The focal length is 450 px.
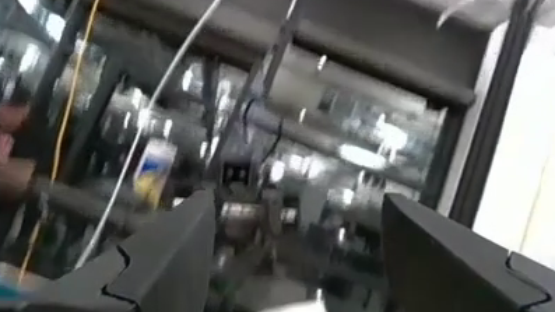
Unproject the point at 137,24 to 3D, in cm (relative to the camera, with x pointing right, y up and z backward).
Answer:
(-103.4, 97.1, -324.4)

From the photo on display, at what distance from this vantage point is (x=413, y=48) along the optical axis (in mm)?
3527

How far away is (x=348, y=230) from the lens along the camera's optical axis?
3.49m

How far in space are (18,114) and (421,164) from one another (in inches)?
112.26

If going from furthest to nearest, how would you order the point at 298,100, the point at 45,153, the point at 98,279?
the point at 298,100, the point at 45,153, the point at 98,279

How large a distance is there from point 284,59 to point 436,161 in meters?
1.43

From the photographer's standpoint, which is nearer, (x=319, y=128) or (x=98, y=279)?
(x=98, y=279)

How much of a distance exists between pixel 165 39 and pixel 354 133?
1599 mm

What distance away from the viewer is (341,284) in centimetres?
344.9

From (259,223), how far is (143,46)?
9.552 ft

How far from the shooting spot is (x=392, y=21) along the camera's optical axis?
3.52 meters

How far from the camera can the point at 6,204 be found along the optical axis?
221.8cm

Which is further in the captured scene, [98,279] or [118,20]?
[118,20]

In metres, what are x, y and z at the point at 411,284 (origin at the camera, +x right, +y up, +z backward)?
(0.026, -0.025, -0.091)

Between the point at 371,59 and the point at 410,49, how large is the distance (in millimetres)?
327

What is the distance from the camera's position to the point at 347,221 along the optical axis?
349.6 centimetres

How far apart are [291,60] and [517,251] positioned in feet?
6.67

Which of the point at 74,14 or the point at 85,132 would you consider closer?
the point at 85,132

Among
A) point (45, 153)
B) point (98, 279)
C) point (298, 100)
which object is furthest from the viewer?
point (298, 100)

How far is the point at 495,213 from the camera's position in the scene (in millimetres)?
2995

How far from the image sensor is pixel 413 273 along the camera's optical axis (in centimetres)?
9.0

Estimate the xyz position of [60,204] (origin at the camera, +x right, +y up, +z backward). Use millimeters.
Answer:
(-573, -129, -1172)

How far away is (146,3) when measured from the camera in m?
3.21
